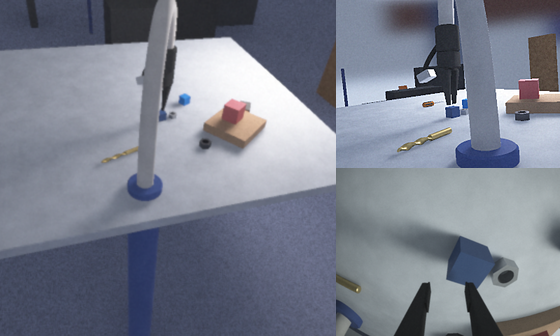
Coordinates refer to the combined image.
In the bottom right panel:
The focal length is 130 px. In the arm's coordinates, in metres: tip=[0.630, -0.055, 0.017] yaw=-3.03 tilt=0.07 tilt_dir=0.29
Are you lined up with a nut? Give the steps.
Nut: pixel (505, 277)
Going straight down, the gripper lands at: (448, 278)
Offset right in the picture ≈ 0.057 m
Offset up in the picture ≈ -0.018 m
Picture right, in the arm's axes = (cos(yaw), sin(yaw)) = (cos(-3.03), sin(-3.03)) = (-0.994, -0.111)
Picture up, in the arm's axes = (-sin(yaw), cos(yaw)) = (0.111, -0.994)
Move = offset right × picture right + offset up × picture up = 0.057 × (-0.994, -0.111) + (-0.018) × (0.111, -0.994) = (-0.059, 0.012) m
Target = tip + move = (0.630, -0.055) + (-0.059, 0.012) = (0.571, -0.043) m
Distance to move = √((-0.059)² + 0.012²) = 0.060 m
Lined up (within 0.02 m)? 0.060 ≥ 0.02, so no
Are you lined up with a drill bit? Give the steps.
Drill bit: pixel (338, 278)
Going straight down, the gripper lands at: (448, 278)
Offset right in the picture ≈ -0.175 m
Offset up in the picture ≈ -0.050 m
Picture right, in the arm's axes = (cos(yaw), sin(yaw)) = (cos(-3.03), sin(-3.03)) = (-0.994, -0.111)
Picture up, in the arm's axes = (-sin(yaw), cos(yaw)) = (0.111, -0.994)
Move = offset right × picture right + offset up × picture up = -0.175 × (-0.994, -0.111) + (-0.050) × (0.111, -0.994) = (0.168, 0.069) m
Target = tip + move = (0.630, -0.055) + (0.168, 0.069) = (0.798, 0.014) m
Distance to move = √(0.168² + 0.069²) = 0.182 m
Lined up (within 0.02 m)? 0.182 ≥ 0.02, so no
